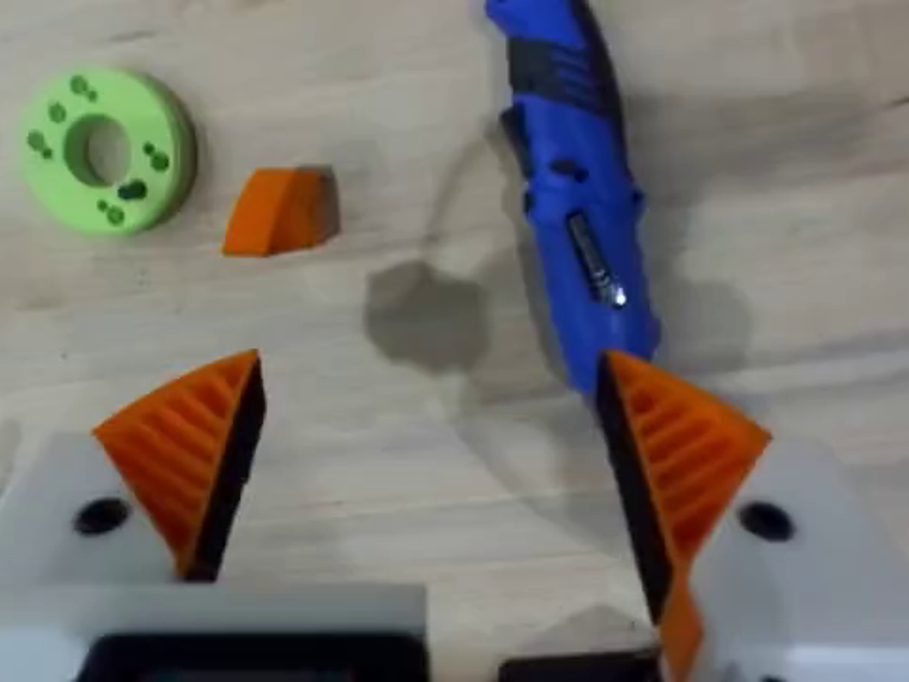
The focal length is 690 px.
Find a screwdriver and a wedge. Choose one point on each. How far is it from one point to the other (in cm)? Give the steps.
Screwdriver: at (576, 190), depth ≈ 31.3 cm
Wedge: at (281, 211), depth ≈ 30.2 cm
Offset in the image plane ≈ 13.2 cm
Depth offset = 31.3 - 30.2 = 1.1 cm
Total distance = √(offset in the image plane² + depth offset²) = √(13.2² + 1.1²) = 13.2 cm
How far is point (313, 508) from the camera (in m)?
0.40
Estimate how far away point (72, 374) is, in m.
0.41
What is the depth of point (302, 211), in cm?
32.6
